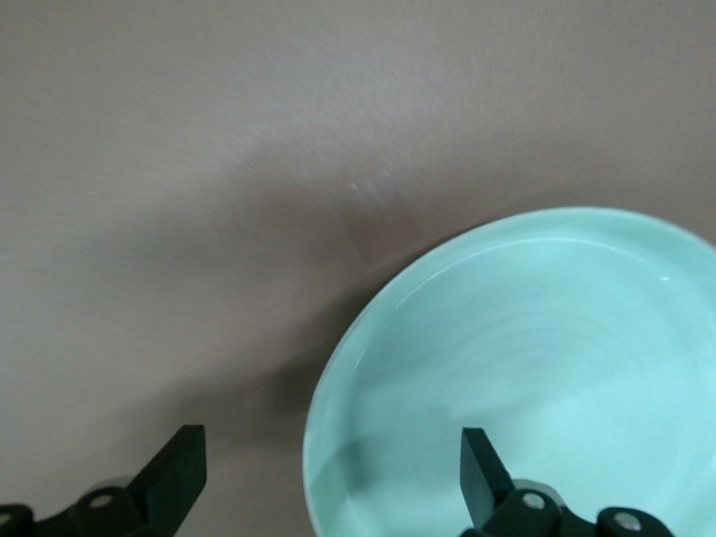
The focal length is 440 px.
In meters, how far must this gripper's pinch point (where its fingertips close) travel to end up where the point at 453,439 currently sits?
0.047

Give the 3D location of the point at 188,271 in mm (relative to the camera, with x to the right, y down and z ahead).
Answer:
(-61, -1, 151)

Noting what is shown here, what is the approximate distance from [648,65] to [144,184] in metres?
0.175

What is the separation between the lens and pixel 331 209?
0.150m

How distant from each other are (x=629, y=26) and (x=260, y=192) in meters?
0.135

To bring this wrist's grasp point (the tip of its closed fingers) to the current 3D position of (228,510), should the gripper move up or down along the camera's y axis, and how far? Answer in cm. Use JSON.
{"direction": "down", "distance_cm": 3.3}

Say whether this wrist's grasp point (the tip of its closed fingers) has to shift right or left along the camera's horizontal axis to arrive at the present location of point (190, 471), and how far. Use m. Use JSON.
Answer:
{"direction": "left", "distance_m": 0.044}

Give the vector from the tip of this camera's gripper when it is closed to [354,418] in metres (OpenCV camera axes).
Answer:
(0.008, -0.007, 0.001)

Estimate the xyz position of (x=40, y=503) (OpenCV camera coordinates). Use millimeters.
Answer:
(-125, 90, 167)

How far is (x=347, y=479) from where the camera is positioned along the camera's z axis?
0.553 feet

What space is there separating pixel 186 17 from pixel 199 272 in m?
0.082

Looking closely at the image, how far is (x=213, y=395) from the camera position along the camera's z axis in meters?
0.162

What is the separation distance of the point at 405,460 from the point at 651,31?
0.176 metres

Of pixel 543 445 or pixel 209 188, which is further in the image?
pixel 543 445

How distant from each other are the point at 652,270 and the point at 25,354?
23.1 centimetres

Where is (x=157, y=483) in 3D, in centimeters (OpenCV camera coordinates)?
(-5.5, 5.7, 11.5)

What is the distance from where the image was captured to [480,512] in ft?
0.400

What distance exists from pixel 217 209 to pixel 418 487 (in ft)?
0.436

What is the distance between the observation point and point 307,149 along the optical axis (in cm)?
14.5

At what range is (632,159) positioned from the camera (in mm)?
153

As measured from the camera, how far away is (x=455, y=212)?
0.153m

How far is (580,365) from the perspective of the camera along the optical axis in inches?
6.61

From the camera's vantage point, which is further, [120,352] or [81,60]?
[120,352]

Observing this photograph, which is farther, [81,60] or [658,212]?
[658,212]

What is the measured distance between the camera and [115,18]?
0.436 ft
